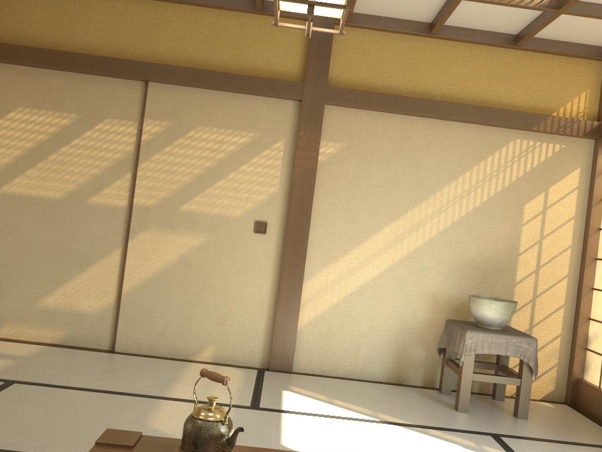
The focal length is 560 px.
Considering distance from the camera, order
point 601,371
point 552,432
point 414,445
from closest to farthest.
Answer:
point 414,445
point 552,432
point 601,371

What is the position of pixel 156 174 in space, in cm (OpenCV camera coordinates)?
(-119, -43, 466)

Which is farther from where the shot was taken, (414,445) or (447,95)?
(447,95)

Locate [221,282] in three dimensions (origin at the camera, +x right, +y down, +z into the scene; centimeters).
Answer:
(-66, 47, 466)

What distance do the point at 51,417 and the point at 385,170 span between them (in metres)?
3.02

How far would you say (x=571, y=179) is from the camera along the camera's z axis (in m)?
4.74

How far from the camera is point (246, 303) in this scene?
4669mm

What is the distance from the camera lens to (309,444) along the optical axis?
3101mm

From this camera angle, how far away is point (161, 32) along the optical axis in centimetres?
466

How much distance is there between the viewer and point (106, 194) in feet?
15.3

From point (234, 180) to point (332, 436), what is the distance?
225 cm

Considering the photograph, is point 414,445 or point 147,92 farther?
point 147,92

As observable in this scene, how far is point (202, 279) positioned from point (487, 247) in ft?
7.85

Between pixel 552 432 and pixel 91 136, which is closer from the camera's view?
pixel 552 432

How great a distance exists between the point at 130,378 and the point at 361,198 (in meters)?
2.24

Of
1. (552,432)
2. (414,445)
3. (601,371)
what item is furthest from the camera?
(601,371)

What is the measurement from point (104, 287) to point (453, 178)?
3.03 metres

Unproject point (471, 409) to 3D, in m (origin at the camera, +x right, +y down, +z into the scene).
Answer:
(1.25, 1.35, 4.15)

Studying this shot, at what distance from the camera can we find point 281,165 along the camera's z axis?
15.4 feet

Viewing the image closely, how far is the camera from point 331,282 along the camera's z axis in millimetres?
4681

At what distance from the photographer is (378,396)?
13.8ft

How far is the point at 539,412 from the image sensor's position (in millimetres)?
4299

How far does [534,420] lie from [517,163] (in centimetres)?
205
